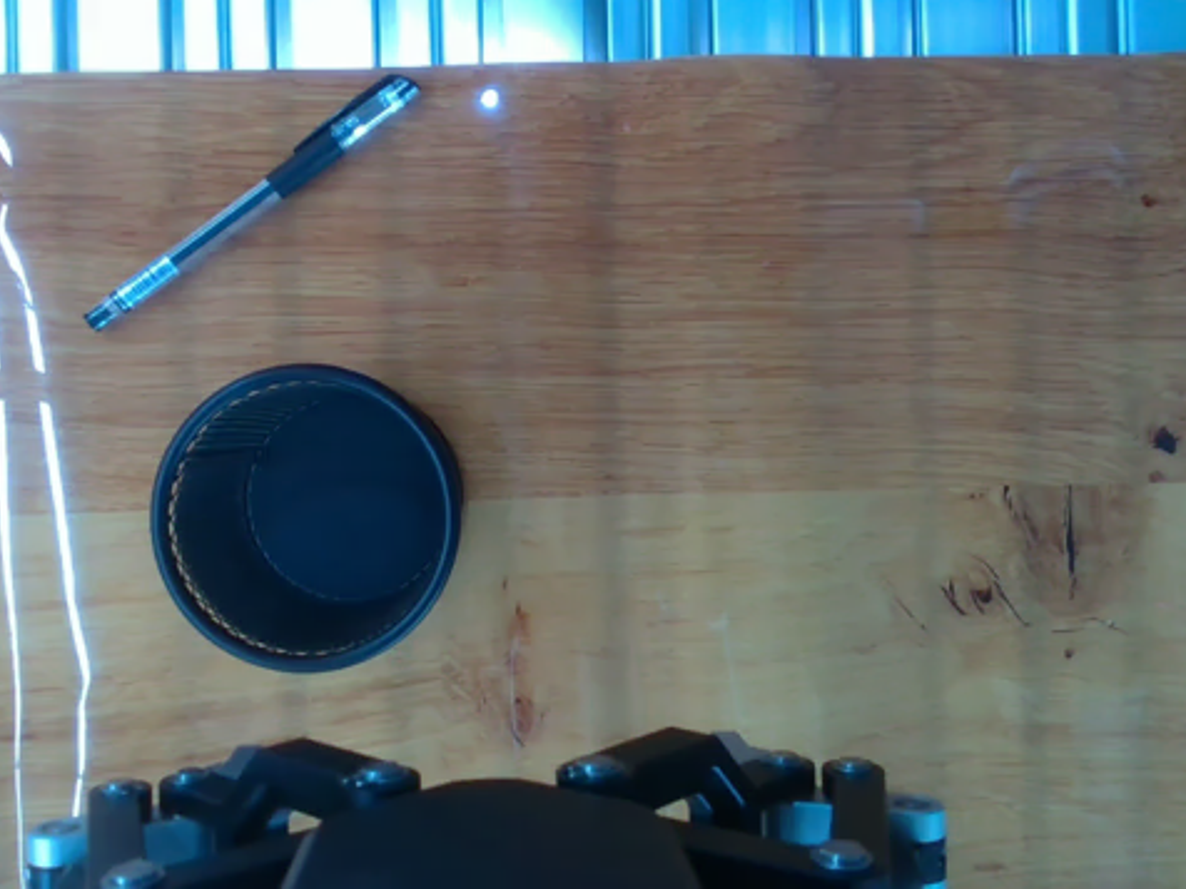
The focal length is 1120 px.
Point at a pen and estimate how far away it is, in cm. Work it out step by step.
Position in the image: (387, 95)
Opposite edges: (94, 327), (409, 79)
Size in the image = √((409 − 94)² + (327 − 79)²) = 401 px
Actual size ≈ 14.7 cm
Depth = focal length × actual size ÷ size in the image = 1120 × 14.7 ÷ 401 = 41.1 cm
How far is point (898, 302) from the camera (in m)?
0.421
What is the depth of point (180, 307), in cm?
41.9
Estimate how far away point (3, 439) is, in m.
0.419
